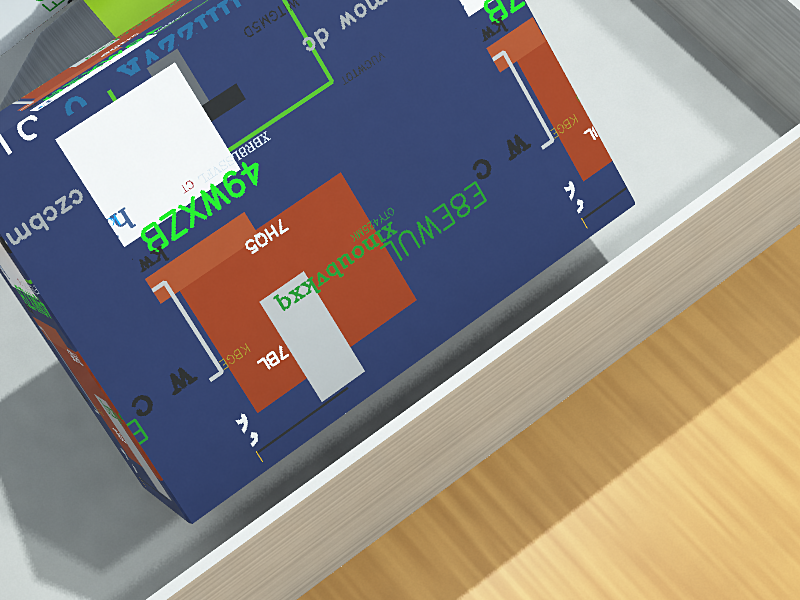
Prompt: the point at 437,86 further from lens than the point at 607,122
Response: Nope.

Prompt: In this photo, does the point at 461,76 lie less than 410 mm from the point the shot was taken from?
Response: Nope.

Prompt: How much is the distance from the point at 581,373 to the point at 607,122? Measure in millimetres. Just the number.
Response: 127

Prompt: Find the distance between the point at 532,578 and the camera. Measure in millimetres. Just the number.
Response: 719

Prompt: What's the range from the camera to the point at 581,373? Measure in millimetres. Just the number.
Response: 747

